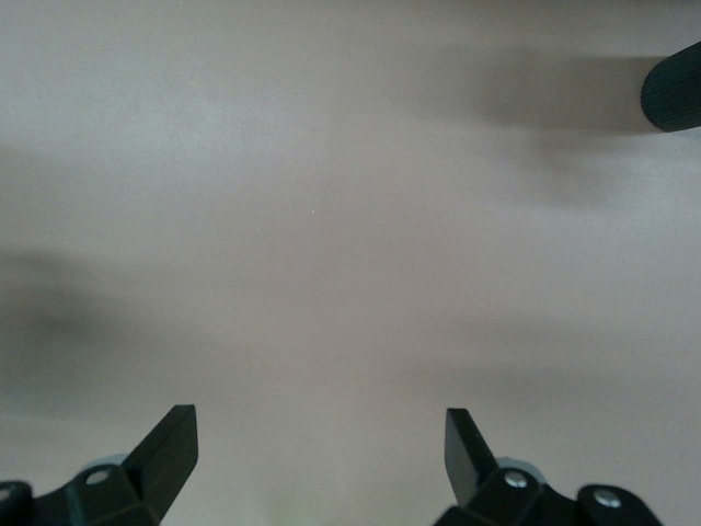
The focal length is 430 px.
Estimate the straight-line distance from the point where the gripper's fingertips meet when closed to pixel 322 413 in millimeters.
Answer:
500

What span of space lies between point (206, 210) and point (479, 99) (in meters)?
0.401

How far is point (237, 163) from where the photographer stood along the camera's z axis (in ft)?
1.908

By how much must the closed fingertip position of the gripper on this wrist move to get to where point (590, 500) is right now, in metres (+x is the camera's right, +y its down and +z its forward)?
(0.065, -0.006, -0.068)

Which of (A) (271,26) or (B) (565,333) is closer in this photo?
(A) (271,26)

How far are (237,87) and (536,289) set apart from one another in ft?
1.633

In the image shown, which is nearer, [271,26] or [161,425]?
[161,425]

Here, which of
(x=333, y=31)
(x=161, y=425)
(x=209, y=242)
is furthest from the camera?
(x=209, y=242)

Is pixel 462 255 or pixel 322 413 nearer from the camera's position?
pixel 462 255

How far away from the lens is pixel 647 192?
22.58 inches

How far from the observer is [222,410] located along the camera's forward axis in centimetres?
63.8

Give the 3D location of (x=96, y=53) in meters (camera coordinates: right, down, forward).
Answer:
(-0.344, -0.284, 0.564)

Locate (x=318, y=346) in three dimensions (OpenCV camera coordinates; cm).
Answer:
(-5.1, 12.0, 61.9)

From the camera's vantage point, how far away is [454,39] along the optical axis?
550mm

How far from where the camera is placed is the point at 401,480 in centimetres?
64.8

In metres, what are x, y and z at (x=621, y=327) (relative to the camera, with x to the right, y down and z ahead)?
(0.385, 0.089, 0.602)

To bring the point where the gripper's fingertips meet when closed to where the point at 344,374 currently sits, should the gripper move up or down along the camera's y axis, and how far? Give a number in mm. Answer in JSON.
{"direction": "down", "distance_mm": 101}

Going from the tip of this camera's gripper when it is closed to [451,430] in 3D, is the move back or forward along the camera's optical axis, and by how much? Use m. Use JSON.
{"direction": "back", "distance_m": 0.019}

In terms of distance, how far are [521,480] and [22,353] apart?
0.759 m

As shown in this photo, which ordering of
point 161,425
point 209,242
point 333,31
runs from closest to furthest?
point 161,425
point 333,31
point 209,242

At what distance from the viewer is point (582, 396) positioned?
24.39 inches

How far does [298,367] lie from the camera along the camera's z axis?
2.048 feet

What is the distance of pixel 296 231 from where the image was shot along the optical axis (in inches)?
23.38

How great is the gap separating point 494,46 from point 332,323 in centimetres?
43.3

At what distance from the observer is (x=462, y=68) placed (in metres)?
0.555

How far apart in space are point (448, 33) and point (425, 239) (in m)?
0.271

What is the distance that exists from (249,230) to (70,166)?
10.46 inches
